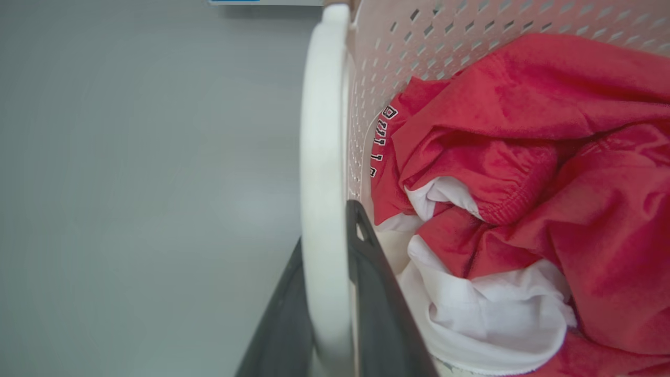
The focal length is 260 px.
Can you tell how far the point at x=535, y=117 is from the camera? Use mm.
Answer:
145 mm.
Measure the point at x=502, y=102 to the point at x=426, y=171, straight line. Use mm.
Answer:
59 mm.
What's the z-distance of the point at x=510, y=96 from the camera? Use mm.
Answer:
149 mm.
